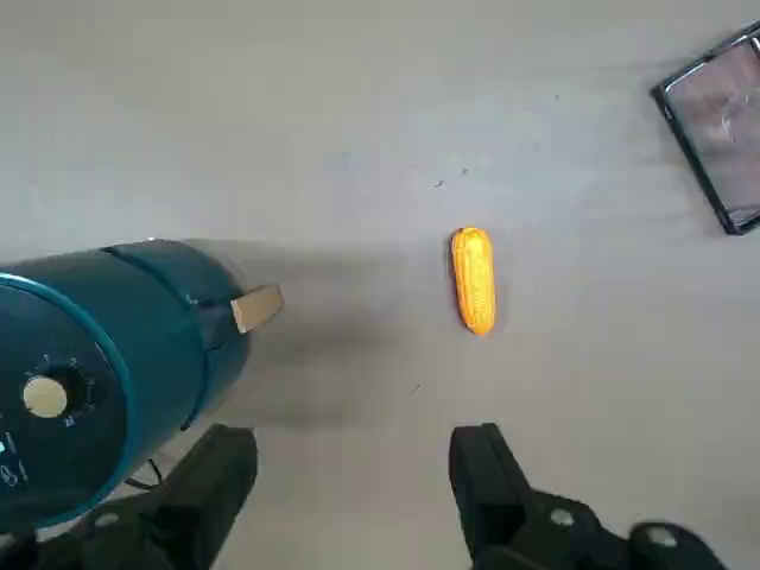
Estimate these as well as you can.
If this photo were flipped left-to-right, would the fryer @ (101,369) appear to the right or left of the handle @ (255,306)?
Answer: right
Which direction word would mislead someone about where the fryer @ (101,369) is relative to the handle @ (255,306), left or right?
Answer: right
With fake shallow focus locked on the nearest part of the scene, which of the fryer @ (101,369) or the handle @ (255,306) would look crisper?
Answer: the fryer
